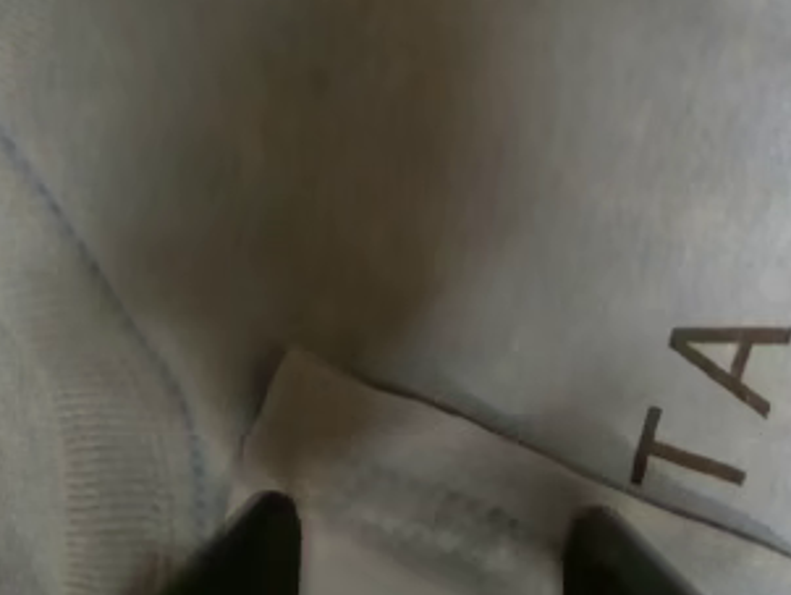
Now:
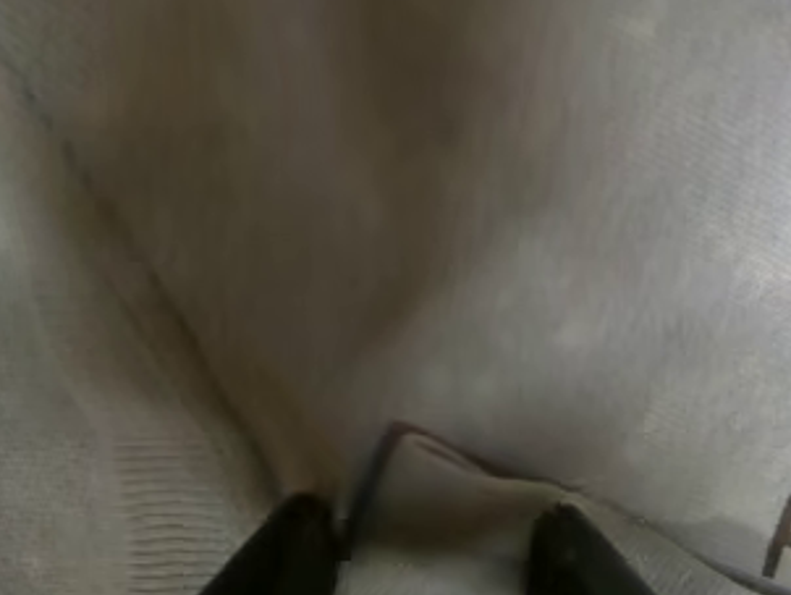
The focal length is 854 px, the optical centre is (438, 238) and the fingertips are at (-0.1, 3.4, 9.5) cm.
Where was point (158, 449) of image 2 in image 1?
[84, 376]
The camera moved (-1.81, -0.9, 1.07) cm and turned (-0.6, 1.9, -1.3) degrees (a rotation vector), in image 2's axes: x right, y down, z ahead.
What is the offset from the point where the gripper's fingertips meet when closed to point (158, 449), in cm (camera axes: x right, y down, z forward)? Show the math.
In image 1: (84, 376)
Lens distortion: small
Without the rotation = (84, 376) rotated by (0.6, -1.9, 1.3) degrees = (48, 360)
Disparity in x = 48 - 158 = -110 px
Pixels from centre = 48 - 438 = -390 px
Depth = (focal length * move right - pixels from centre * move ahead) / disparity = (854 * (-1.81) - (-390) * 1.07) / (-110) = (-1545.74 - (-417.3)) / (-110) = -1128.44 / (-110) = 10.3 cm
Right of the camera = (x - centre x) * depth / focal length = (158 - 438) * 10.3 / 854 = -3.4 cm
Down from the camera = (y - centre y) * depth / focal length = (449 - 238) * 10.3 / 854 = 2.5 cm
Offset = (right, down, depth) - fingertips = (-3.4, 2.5, 10.3) - (-0.1, 3.4, 9.5) = (-3.3, -0.9, 0.8) cm
Would the fingertips close on that exact spot? maybe
